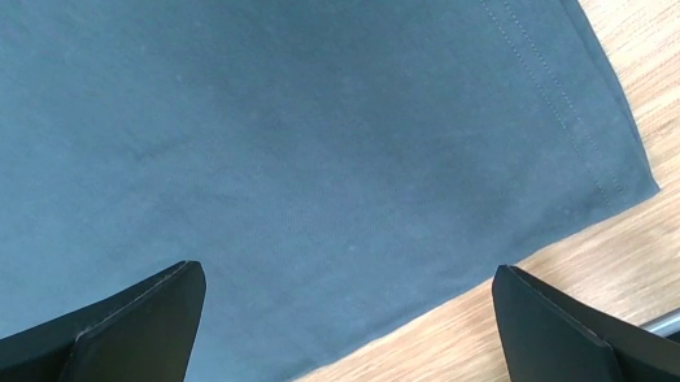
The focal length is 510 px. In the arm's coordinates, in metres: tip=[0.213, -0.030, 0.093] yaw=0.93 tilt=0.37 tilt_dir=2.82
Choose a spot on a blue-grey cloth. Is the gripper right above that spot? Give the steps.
Blue-grey cloth: at (353, 105)
Where the gripper would land: (370, 161)
Offset right in the image ≈ -0.007 m
Offset up in the image ≈ 0.025 m
Image right, in the arm's axes = (cos(yaw), sin(yaw)) = (cos(0.93), sin(0.93)) = (0.598, 0.802)
Image up, in the arm's axes = (-sin(yaw), cos(yaw)) = (-0.802, 0.598)
Move = offset right * image right + offset up * image up = -0.007 * (0.598, 0.802) + 0.025 * (-0.802, 0.598) = (-0.024, 0.009) m
Goal = tip + move = (0.213, -0.030) + (-0.024, 0.009) = (0.189, -0.021) m
Distance to move = sqrt((-0.024)^2 + 0.009^2) = 0.026 m
Lined up (within 0.02 m)? 0.026 >= 0.02, so no
